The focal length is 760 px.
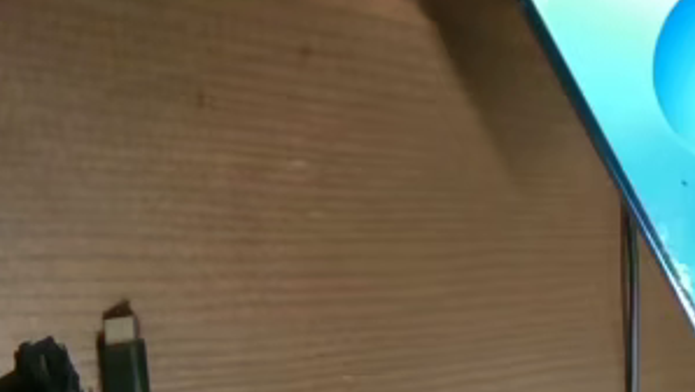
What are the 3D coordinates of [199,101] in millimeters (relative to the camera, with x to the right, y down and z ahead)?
(-42, -28, 225)

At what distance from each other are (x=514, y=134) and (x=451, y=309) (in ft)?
0.244

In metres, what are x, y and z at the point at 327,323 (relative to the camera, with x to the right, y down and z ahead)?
(-0.006, 0.042, 0.259)

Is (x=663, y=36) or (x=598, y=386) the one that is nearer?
(x=663, y=36)

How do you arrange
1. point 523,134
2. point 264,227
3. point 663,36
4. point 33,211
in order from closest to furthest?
1. point 663,36
2. point 33,211
3. point 264,227
4. point 523,134

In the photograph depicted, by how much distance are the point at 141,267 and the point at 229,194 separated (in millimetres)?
32

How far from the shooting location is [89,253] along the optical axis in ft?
0.696

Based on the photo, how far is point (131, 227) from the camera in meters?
0.218

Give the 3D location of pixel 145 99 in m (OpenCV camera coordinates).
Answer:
(-0.055, -0.027, 0.216)

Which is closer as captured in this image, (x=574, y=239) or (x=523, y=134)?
(x=523, y=134)

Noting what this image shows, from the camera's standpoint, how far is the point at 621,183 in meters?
0.165

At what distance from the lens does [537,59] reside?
307 mm

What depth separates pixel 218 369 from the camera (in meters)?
0.237

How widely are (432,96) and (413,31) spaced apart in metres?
0.025

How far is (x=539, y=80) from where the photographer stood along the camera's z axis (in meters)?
0.308

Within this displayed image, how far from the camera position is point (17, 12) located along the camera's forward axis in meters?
0.195

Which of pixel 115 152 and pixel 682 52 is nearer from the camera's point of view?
pixel 682 52

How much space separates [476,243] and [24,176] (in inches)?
6.44

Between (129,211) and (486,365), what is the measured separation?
6.26 inches

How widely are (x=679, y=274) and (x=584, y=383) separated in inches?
7.64

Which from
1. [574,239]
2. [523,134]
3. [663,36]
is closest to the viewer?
[663,36]

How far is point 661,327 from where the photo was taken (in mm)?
379

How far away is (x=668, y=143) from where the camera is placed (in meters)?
0.160
